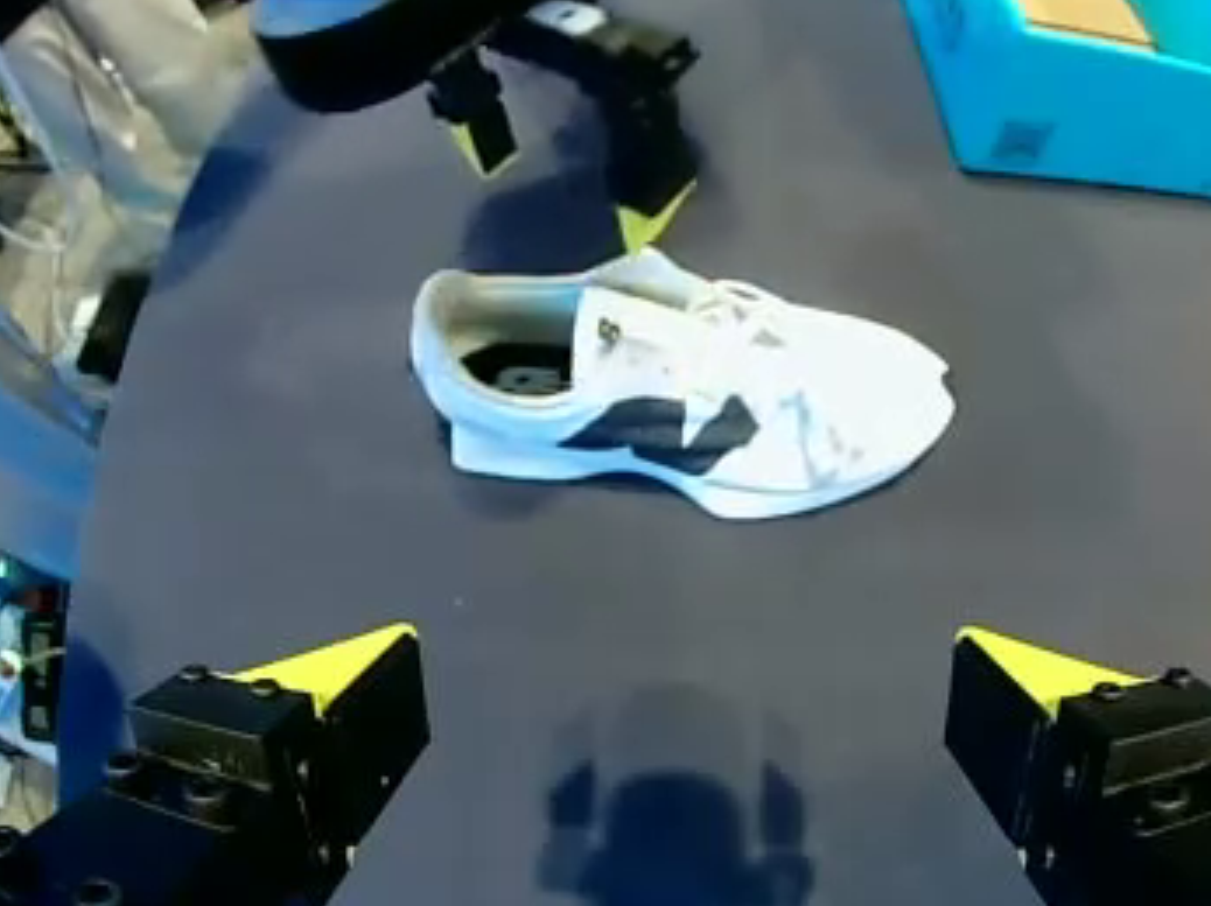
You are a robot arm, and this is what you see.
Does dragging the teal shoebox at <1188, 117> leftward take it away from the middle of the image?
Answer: no
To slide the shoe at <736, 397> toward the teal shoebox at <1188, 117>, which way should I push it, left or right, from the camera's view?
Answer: right
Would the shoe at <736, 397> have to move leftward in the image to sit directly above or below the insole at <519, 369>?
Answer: yes
